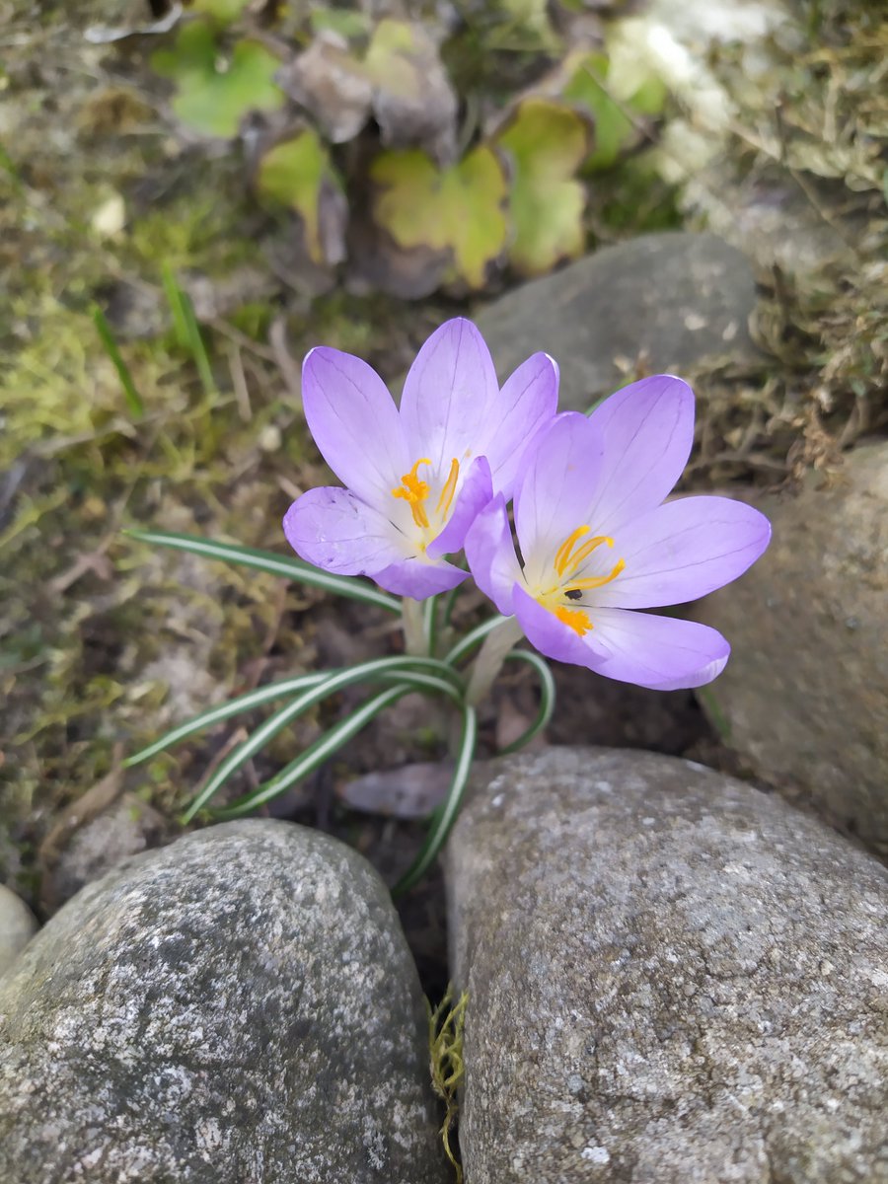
The distance of point [875, 389] from the purple crocus flower at [617, 543] is about 0.082 meters.
The narrow grass-like leaf at [309, 703] has a depth from the camera of 0.214 meters.
Straight-line distance, point [55, 590] to the large gray stone at [628, 314]: 0.148 meters.
